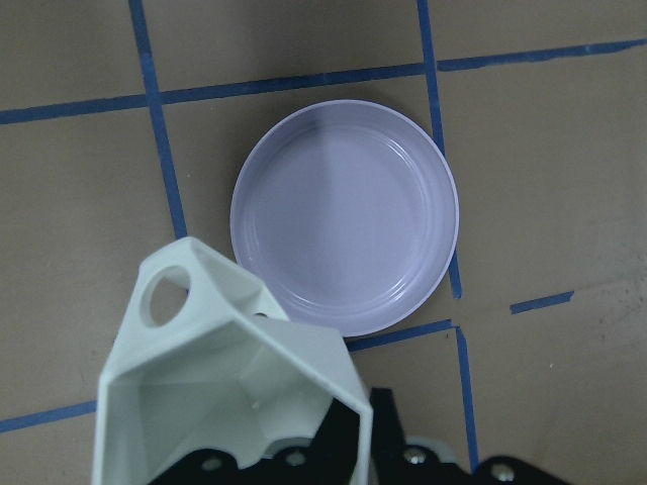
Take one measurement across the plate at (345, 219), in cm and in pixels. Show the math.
True span ≈ 19.8 cm
Edge pixels: (268, 131), (427, 298)
Span in the image = sqrt((427 - 268)^2 + (298 - 131)^2) = 231 px
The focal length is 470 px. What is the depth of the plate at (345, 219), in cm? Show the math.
Depth = focal length * true span / span in the image = 470 * 19.8 / 231 = 40.3 cm
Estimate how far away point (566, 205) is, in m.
0.47
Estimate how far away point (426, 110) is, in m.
0.42
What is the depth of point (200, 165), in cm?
38.5
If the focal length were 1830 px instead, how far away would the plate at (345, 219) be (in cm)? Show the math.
Depth = focal length * true span / span in the image = 1830 * 19.8 / 231 = 156.9 cm
